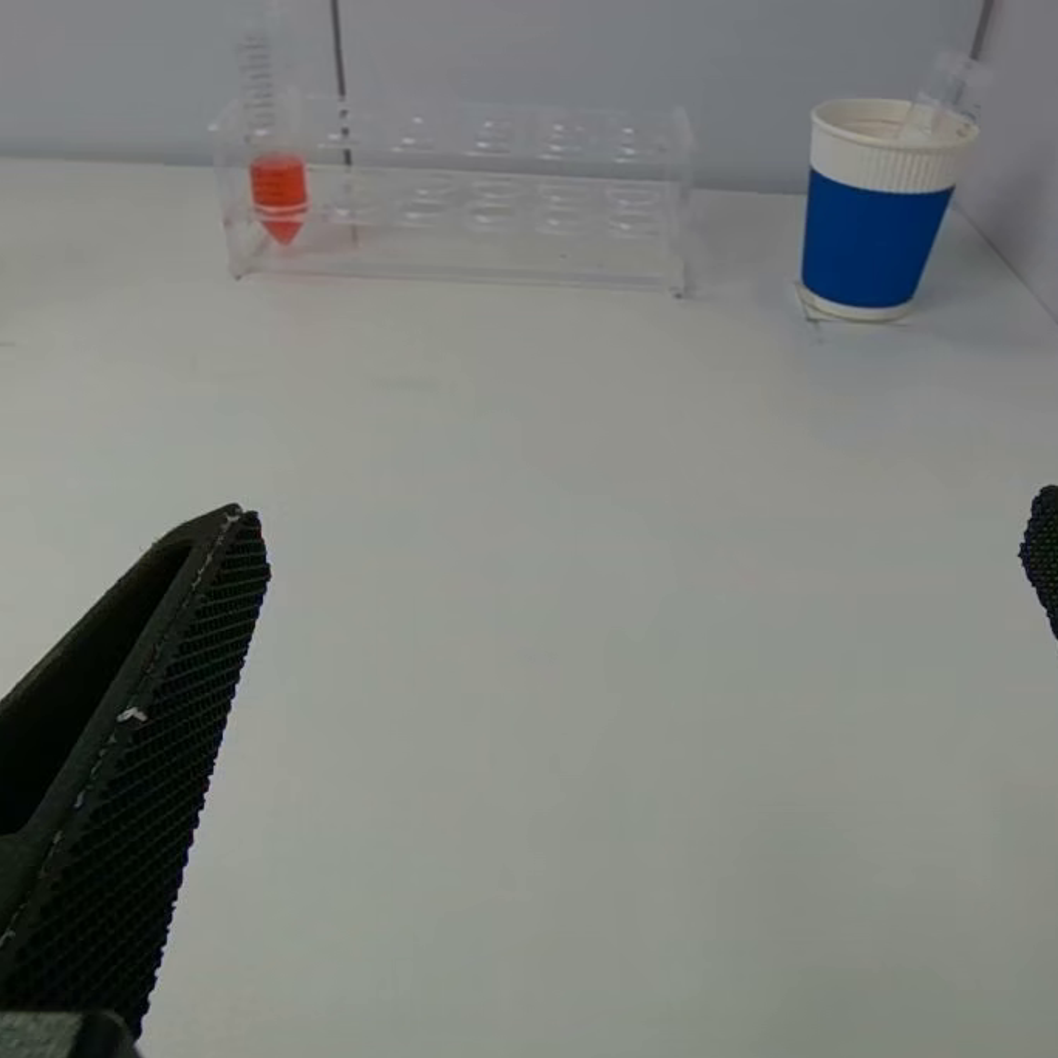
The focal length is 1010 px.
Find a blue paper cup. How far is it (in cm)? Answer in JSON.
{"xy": [887, 175], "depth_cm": 45.8}
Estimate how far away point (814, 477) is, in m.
0.397
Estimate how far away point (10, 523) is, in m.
0.351
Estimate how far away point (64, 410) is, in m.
0.410
